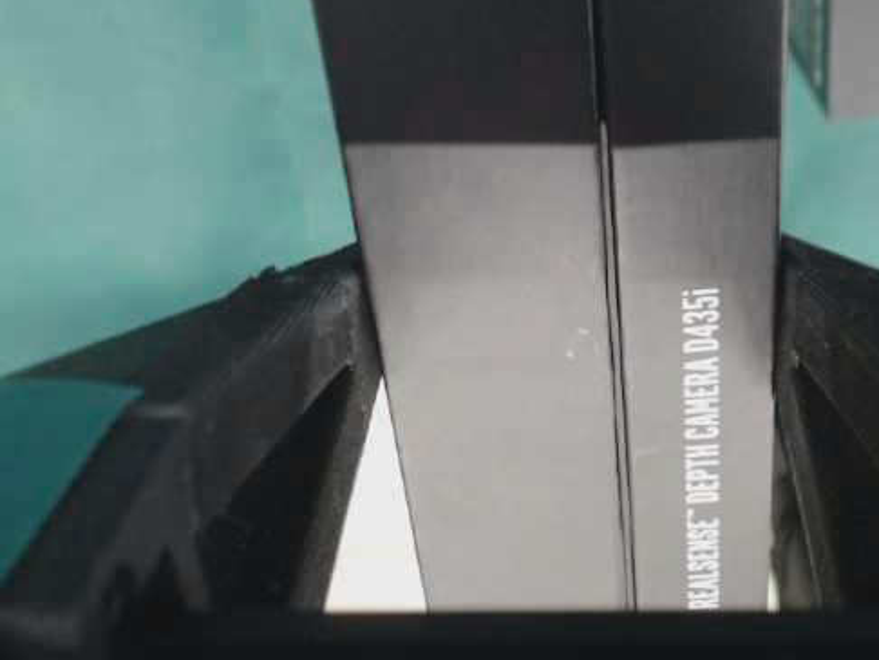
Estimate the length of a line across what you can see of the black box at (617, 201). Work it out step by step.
Real size ≈ 5.2 cm
Edges: (353, 201), (780, 201)
Apparent size = 780 − 353 = 427 px
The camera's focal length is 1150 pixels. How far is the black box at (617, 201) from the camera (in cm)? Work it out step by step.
Distance from the camera = focal length × real size ÷ apparent size = 1150 × 5.2 ÷ 427 = 14.0 cm
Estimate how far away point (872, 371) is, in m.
0.114
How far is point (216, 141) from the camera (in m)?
0.458
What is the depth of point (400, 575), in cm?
57.5
